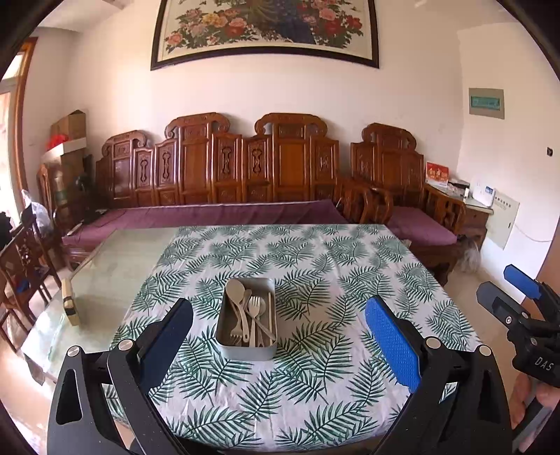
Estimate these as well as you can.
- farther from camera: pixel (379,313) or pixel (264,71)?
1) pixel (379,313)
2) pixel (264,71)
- 2
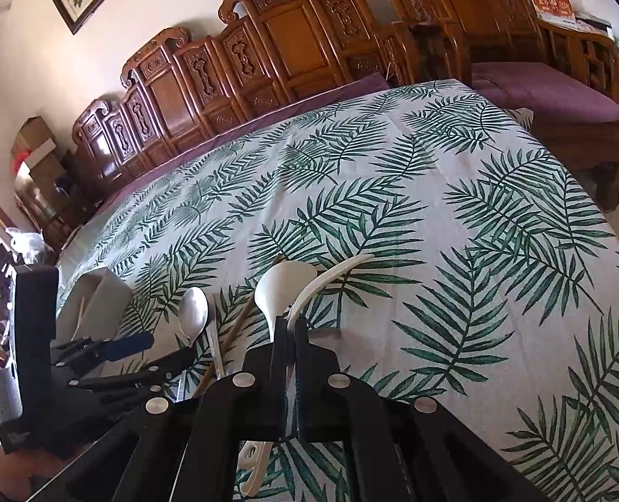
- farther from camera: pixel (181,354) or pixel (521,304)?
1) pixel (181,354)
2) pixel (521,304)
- 1
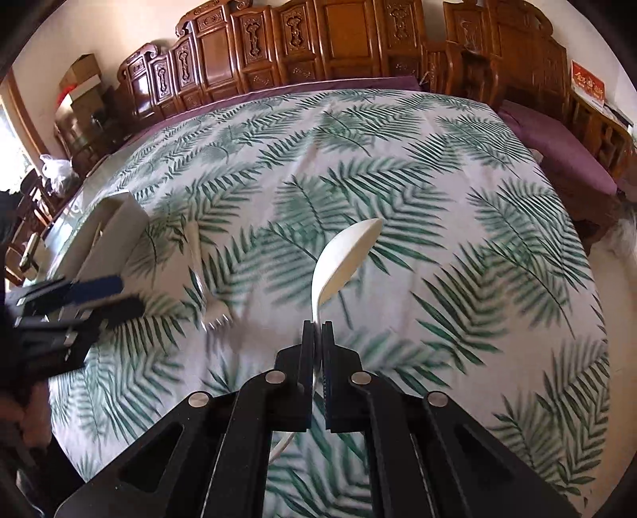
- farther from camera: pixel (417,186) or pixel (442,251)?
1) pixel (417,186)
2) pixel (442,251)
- 1
